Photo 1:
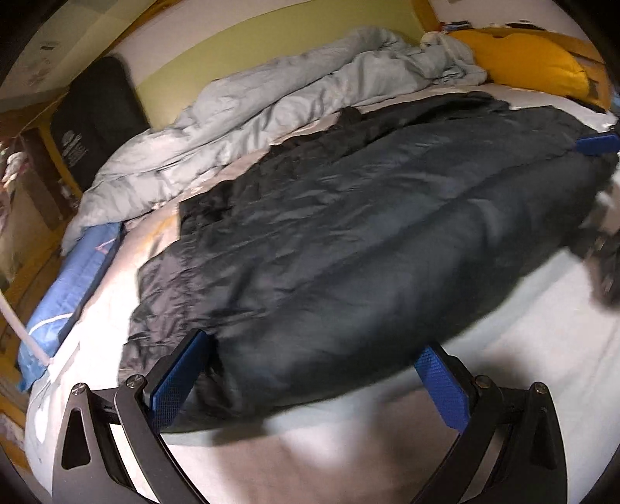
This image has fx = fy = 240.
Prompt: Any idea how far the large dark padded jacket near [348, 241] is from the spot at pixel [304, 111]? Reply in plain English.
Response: distance from the large dark padded jacket near [348, 241] to the spot at pixel [304, 111] is roughly 61.4 centimeters

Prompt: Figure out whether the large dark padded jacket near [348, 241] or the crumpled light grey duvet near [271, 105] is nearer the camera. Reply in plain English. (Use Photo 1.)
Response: Of the crumpled light grey duvet near [271, 105] and the large dark padded jacket near [348, 241], the one in front from the camera's view is the large dark padded jacket.

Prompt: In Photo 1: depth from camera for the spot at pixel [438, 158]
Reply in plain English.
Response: The z-distance from the camera to the spot at pixel [438, 158] is 11.2 centimeters.

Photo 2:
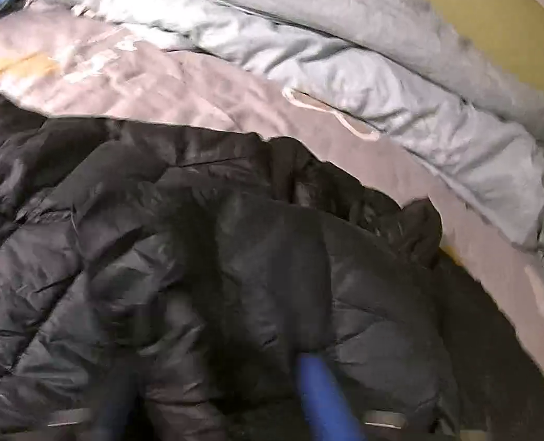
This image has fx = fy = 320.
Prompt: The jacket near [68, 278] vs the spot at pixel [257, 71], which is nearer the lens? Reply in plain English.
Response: Of the jacket near [68, 278] and the spot at pixel [257, 71], the one in front from the camera's view is the jacket near [68, 278].

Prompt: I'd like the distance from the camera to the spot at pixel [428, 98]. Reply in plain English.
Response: The z-distance from the camera to the spot at pixel [428, 98] is 43.4 centimeters.

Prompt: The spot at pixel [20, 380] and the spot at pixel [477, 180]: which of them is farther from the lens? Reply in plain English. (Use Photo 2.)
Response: Of the spot at pixel [20, 380] and the spot at pixel [477, 180], the one sitting further away is the spot at pixel [477, 180].

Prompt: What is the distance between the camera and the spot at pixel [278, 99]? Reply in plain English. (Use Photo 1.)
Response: The spot at pixel [278, 99] has a depth from the camera of 57.4 centimeters.

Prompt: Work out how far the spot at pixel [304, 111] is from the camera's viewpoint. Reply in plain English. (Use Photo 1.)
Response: The depth of the spot at pixel [304, 111] is 56.7 centimeters.

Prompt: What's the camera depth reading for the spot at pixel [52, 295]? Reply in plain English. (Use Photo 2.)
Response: Relative to the camera, the spot at pixel [52, 295] sits at a depth of 10.8 centimeters.

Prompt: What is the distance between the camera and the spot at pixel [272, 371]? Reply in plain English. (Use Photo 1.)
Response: The distance from the camera to the spot at pixel [272, 371] is 8.8 centimeters.

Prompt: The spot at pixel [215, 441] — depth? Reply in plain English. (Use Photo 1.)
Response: The spot at pixel [215, 441] lies at roughly 9.8 centimeters from the camera.

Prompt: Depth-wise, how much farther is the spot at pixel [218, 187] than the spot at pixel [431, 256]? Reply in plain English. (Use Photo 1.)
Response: The camera's distance to the spot at pixel [218, 187] is greater than its distance to the spot at pixel [431, 256] by 23.6 centimeters.

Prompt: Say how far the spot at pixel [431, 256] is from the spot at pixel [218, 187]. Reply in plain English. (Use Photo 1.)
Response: The spot at pixel [218, 187] lies at a distance from the spot at pixel [431, 256] of about 31.6 centimeters.

